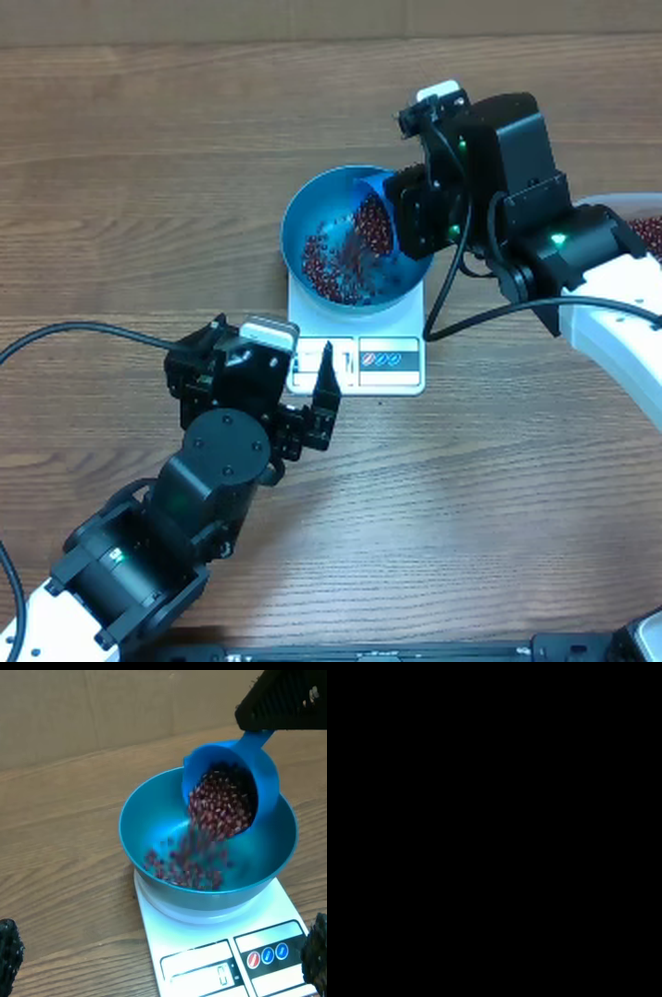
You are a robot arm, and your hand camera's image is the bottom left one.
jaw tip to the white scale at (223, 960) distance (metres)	0.208
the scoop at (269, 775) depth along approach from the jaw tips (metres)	0.175
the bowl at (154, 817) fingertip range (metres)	0.260
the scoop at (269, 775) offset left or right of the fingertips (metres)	right: 0.084
